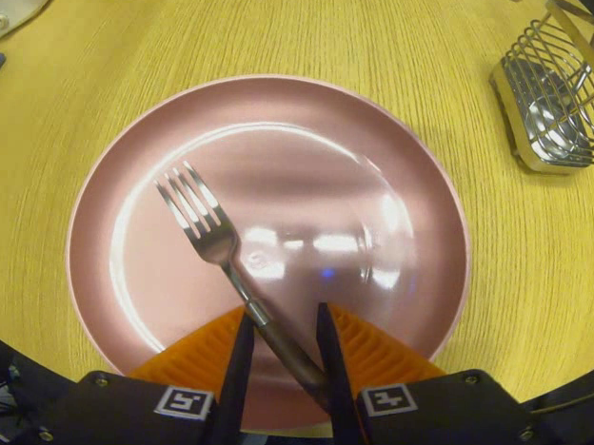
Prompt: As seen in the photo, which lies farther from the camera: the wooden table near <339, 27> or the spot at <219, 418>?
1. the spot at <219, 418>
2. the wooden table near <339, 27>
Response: 2. the wooden table near <339, 27>

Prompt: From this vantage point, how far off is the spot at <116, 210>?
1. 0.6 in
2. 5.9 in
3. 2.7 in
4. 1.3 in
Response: 2. 5.9 in

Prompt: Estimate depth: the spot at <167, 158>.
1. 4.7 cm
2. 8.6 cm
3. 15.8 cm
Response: 3. 15.8 cm

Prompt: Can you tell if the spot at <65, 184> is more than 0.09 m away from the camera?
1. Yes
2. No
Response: 1. Yes

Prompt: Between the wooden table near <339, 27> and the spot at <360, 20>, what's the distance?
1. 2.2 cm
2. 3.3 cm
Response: 1. 2.2 cm

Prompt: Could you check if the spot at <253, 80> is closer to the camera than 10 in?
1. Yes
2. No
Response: 1. Yes

